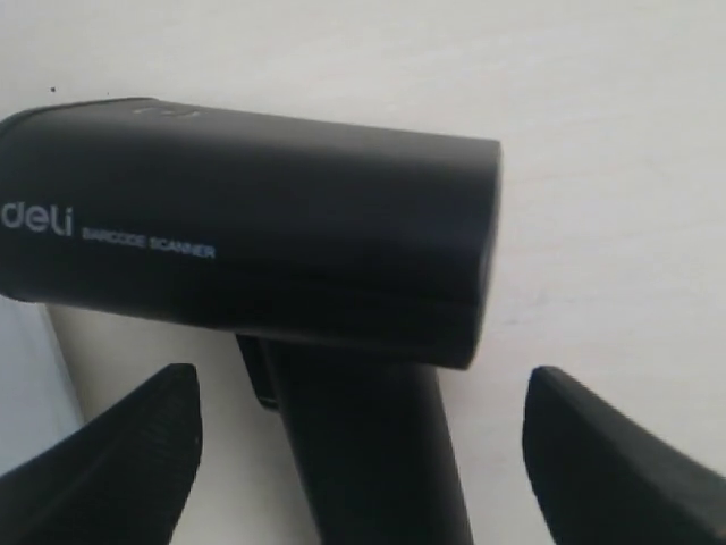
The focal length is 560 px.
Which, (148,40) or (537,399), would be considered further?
(148,40)

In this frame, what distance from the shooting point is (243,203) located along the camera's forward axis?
9.5cm

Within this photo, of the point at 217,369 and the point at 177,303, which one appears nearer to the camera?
the point at 177,303

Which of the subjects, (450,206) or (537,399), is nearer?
(450,206)

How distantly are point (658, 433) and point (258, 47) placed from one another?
0.148 m

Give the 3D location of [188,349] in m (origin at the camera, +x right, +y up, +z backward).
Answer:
(-0.055, -0.031, -0.180)

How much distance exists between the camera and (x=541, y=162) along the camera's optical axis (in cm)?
14.1

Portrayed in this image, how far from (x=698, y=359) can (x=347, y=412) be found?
0.288 ft

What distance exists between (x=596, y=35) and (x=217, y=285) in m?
0.105

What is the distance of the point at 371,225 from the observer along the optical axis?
0.091 meters

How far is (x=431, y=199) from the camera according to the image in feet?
0.298

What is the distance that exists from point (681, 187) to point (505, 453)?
0.083 meters

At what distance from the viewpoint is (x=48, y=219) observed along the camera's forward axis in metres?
0.101

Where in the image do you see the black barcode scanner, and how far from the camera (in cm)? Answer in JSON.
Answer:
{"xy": [261, 215], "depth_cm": 9.4}

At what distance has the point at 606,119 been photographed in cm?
13.6

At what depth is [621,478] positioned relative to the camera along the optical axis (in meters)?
0.082

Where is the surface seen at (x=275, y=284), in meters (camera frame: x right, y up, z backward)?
(-0.015, -0.006, -0.096)

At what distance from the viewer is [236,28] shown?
15.7cm
